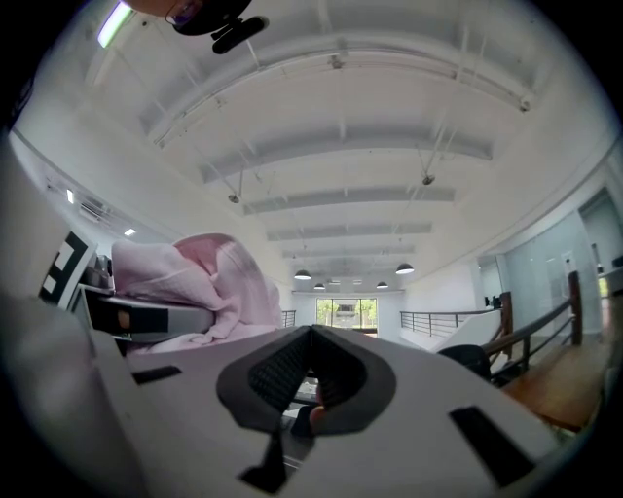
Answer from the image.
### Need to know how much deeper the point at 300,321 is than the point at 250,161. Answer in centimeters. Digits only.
451

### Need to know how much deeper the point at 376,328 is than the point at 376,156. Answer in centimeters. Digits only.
368

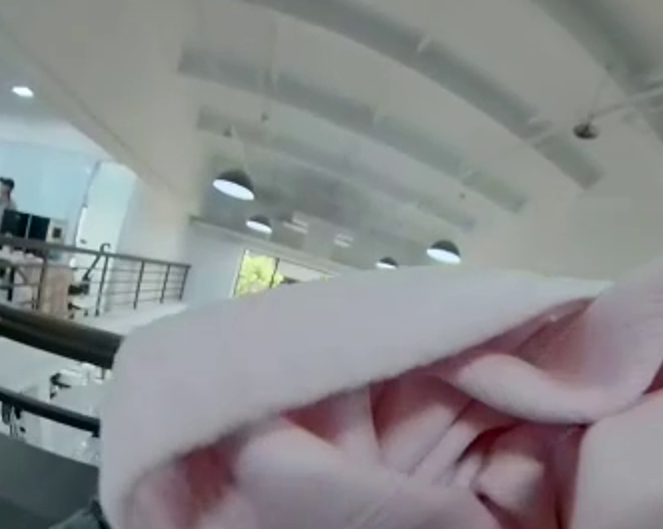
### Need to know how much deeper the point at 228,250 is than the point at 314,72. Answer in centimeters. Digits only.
335

